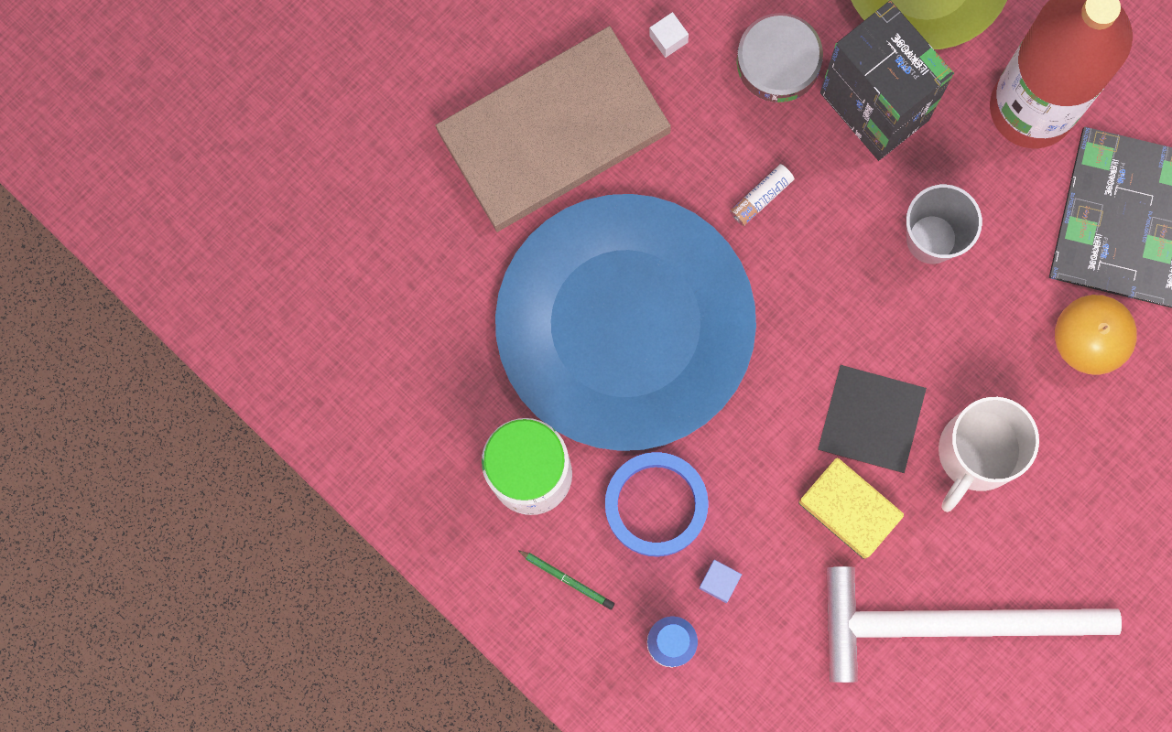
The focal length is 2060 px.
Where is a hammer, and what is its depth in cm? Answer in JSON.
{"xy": [941, 623], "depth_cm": 198.2}
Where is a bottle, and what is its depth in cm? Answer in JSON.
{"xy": [672, 641], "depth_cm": 189.5}
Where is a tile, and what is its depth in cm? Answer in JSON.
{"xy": [872, 418], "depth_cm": 203.6}
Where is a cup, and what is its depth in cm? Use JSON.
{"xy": [942, 223], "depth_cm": 206.2}
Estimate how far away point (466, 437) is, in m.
2.045
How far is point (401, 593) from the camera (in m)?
2.904
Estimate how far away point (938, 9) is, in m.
2.095
